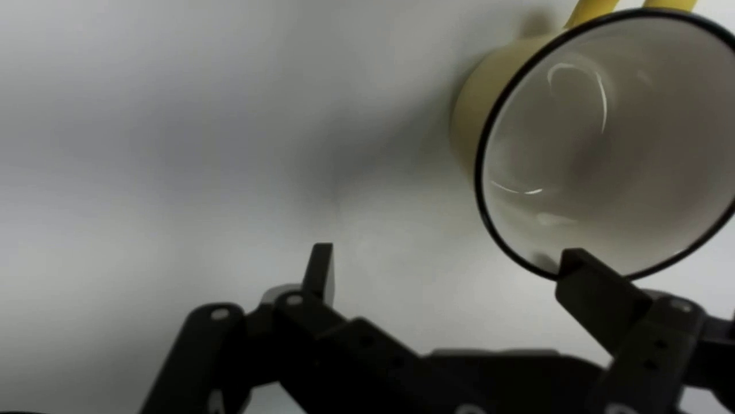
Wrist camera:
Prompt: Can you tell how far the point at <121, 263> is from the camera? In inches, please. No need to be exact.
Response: Somewhere near 10 in.

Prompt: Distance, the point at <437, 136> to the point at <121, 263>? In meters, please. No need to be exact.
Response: My estimate is 0.19 m.

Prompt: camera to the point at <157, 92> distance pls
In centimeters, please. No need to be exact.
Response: Estimated at 21 cm.

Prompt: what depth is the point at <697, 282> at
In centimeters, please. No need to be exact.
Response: Its depth is about 24 cm.

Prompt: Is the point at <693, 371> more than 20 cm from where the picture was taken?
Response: No.

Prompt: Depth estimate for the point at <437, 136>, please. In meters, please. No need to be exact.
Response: It's about 0.21 m away.

